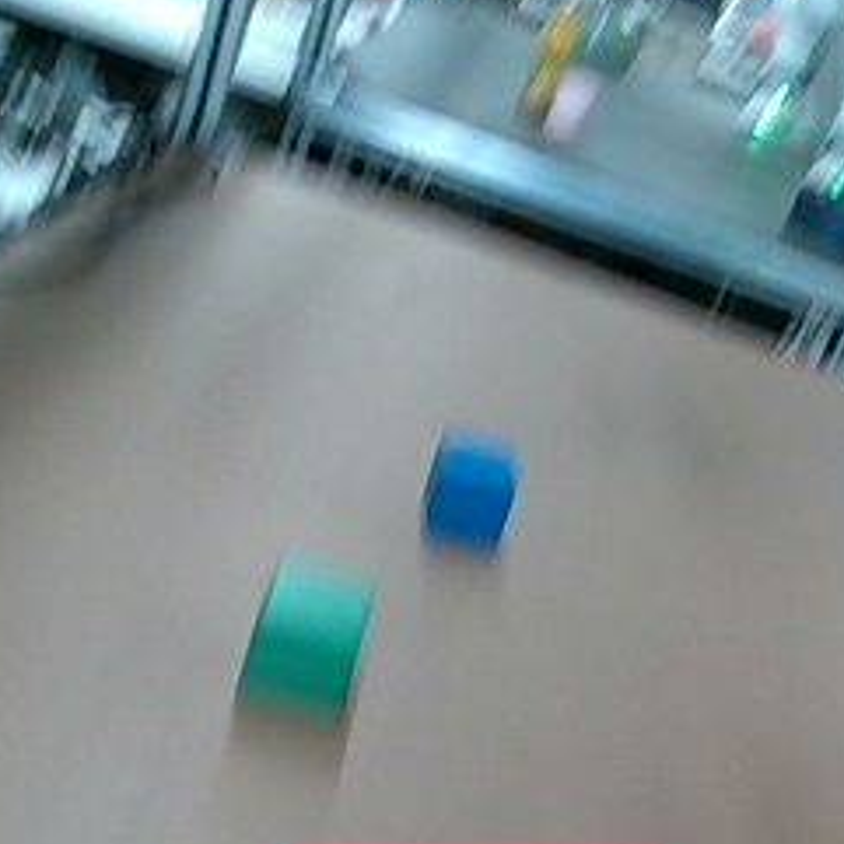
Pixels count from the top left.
Input: If a bug swapped left and right in a detector, which object would it wrongly call the left one, the blue cube near (478, 471) or the green block near (313, 614)?
Output: the blue cube
Input: Reading this photo right to left, which comes first, the blue cube near (478, 471) or the green block near (313, 614)?
Output: the blue cube
